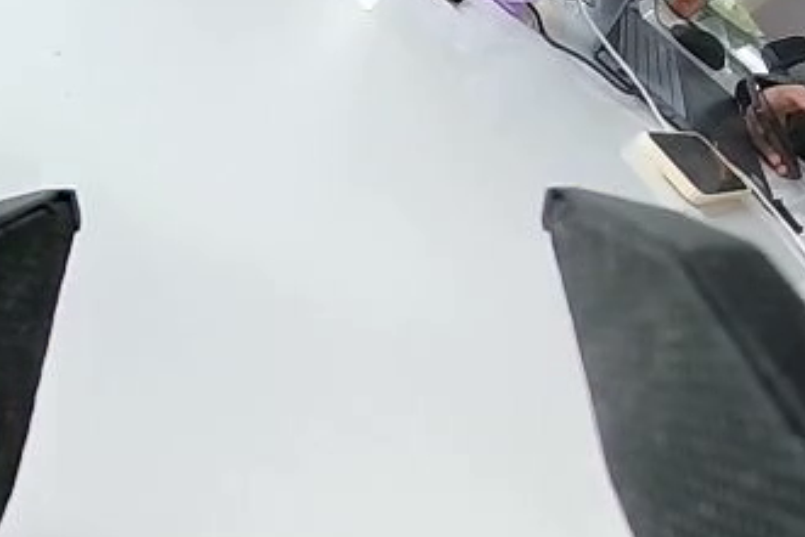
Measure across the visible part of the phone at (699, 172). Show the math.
True size ≈ 7.8 cm
Edge pixels: (663, 132), (724, 201)
Apparent size = sqrt((724 - 663)^2 + (201 - 132)^2) = 92 px
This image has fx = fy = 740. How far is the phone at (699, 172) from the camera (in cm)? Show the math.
Depth = focal length * true size / apparent size = 740 * 7.8 / 92 = 62.7 cm
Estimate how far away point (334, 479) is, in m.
0.23
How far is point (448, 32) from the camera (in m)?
0.55
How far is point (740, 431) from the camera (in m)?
0.06
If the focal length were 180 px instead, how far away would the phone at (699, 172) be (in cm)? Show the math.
Depth = focal length * true size / apparent size = 180 * 7.8 / 92 = 15.3 cm
